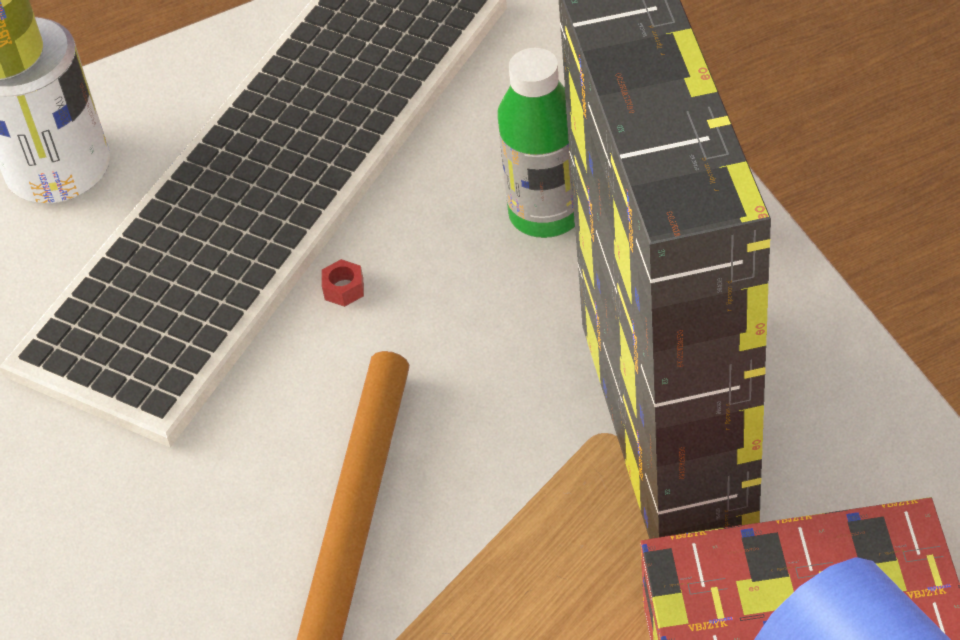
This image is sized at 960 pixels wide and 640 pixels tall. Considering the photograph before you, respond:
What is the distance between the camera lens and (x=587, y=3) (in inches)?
41.01

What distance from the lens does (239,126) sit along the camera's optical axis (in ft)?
4.561

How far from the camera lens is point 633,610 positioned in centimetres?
113.6

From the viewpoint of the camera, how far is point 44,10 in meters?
2.833

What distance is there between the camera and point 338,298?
50.92 inches

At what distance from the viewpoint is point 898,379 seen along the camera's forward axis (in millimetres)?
1223

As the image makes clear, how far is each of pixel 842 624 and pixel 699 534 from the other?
0.422m

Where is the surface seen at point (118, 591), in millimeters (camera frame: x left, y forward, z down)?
(210, 1174, 158)

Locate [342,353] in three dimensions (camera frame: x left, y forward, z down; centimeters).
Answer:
(8.7, 127.3, 2.1)

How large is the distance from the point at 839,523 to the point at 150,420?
0.426 metres

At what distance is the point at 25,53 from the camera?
1.290 meters

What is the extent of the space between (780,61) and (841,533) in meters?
1.642

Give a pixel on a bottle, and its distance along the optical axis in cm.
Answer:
(536, 146), 125.6 cm

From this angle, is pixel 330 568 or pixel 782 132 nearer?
pixel 330 568

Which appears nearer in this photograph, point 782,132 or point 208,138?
point 208,138

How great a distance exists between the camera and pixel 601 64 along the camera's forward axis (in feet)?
3.320

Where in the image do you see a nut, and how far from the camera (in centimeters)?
(341, 274), 130.8 centimeters

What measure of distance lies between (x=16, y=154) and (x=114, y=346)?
0.164 meters

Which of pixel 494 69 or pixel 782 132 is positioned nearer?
pixel 494 69
